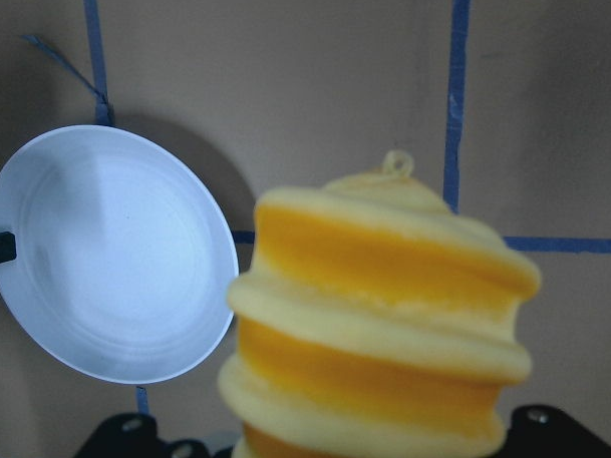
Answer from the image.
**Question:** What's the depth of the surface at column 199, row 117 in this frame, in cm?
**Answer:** 32.8

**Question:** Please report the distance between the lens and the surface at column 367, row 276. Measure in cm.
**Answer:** 10.4

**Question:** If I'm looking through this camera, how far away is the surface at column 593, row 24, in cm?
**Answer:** 27.2

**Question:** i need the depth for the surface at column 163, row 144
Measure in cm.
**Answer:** 33.9

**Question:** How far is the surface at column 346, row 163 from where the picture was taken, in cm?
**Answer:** 31.9

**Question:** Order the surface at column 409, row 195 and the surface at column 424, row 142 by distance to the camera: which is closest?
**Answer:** surface at column 409, row 195

